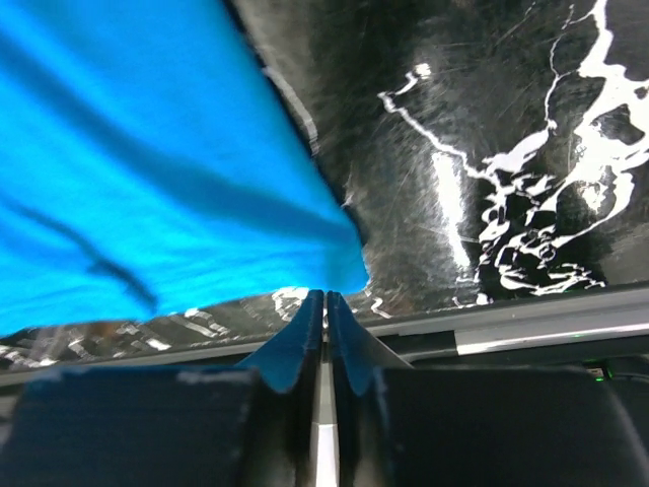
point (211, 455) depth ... 1.5 inches
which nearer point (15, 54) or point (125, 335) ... Point (15, 54)
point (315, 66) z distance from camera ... 4.0 inches
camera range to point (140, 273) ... 6.6 inches
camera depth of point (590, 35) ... 3.7 inches
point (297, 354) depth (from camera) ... 3.5 inches
